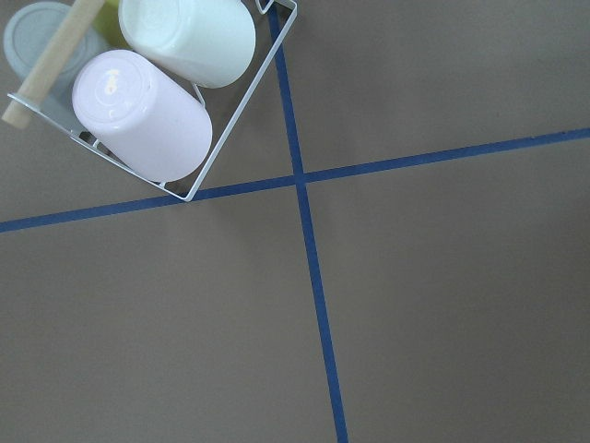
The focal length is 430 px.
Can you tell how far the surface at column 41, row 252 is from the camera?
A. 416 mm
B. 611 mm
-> A. 416 mm
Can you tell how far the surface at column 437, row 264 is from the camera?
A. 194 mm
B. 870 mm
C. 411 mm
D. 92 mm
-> C. 411 mm
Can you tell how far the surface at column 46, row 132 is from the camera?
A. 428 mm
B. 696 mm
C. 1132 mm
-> A. 428 mm
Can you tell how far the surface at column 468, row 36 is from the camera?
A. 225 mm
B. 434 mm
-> B. 434 mm
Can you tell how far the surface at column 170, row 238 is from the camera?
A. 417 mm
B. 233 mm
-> A. 417 mm
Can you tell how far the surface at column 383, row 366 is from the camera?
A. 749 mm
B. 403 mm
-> B. 403 mm
